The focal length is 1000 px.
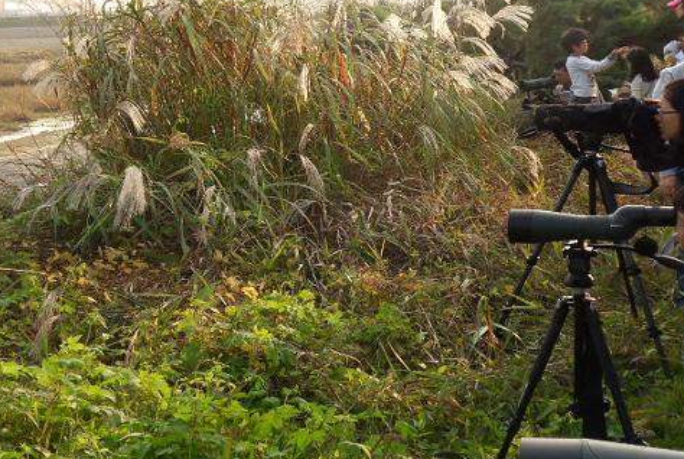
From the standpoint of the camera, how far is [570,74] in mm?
7955

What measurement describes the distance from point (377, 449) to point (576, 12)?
7573 millimetres

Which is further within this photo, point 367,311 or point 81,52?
point 81,52

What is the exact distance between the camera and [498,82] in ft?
25.4

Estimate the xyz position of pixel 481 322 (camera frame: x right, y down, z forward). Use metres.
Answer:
(0.67, 0.45, 4.82)

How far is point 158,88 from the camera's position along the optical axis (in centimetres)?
589

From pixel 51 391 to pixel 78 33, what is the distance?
339 centimetres

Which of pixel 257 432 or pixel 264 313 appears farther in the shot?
pixel 264 313

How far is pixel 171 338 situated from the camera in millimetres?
4381

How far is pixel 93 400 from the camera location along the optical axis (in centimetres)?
343

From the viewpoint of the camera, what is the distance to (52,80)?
6.12 meters

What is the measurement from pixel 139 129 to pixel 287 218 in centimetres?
106

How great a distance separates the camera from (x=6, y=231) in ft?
18.8

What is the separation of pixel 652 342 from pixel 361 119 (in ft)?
8.01

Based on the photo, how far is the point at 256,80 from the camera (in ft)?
19.9

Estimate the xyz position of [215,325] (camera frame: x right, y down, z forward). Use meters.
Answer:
(-0.55, 0.42, 4.35)

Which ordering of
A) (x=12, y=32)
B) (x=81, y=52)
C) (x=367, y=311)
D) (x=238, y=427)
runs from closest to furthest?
1. (x=238, y=427)
2. (x=367, y=311)
3. (x=81, y=52)
4. (x=12, y=32)

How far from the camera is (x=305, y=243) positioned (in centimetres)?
558

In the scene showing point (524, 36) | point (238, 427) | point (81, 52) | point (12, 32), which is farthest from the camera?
point (12, 32)

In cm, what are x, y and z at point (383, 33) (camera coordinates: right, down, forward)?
(28, -135, 684)

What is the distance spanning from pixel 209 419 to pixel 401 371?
1.31m

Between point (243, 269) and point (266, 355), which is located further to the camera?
point (243, 269)

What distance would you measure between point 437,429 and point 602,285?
6.25 feet
